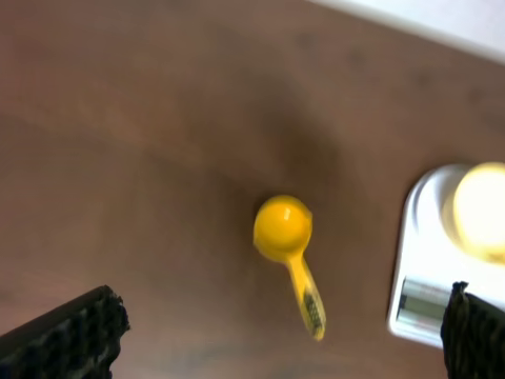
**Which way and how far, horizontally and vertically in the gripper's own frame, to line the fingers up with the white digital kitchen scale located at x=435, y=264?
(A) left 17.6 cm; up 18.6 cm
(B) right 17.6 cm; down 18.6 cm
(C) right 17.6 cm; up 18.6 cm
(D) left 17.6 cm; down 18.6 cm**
B

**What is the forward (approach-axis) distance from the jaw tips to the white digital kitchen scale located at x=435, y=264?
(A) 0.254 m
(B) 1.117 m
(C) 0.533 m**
A

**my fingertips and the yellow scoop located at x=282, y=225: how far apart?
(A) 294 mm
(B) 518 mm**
A

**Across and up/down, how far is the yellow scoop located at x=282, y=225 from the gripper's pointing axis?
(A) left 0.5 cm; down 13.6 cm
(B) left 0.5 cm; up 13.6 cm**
A

